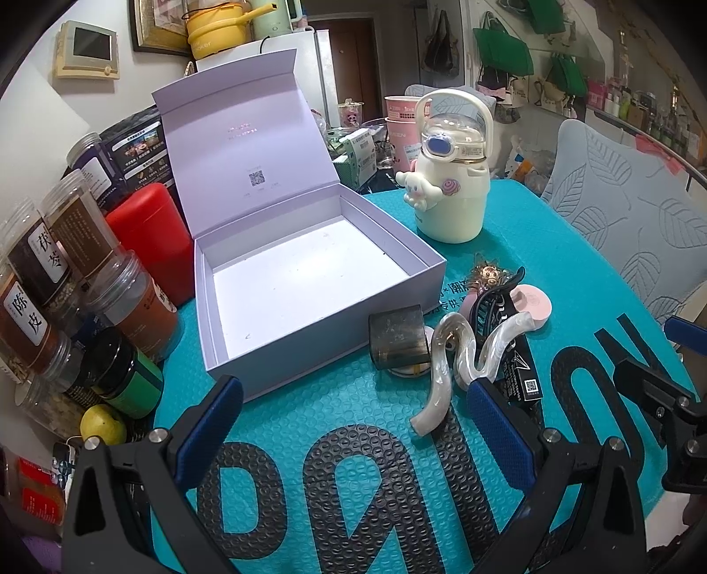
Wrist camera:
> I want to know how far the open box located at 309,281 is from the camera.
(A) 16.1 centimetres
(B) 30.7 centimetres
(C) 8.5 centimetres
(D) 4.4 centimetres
B
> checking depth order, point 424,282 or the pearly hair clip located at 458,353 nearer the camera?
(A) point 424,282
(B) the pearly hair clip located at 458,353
B
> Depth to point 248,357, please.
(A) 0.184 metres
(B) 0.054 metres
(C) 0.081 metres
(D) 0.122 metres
A
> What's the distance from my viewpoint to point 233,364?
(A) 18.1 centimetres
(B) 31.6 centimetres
A
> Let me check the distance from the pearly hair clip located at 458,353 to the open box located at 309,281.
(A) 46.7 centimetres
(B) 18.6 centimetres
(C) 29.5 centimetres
B
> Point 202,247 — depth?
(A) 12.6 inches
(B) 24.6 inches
A
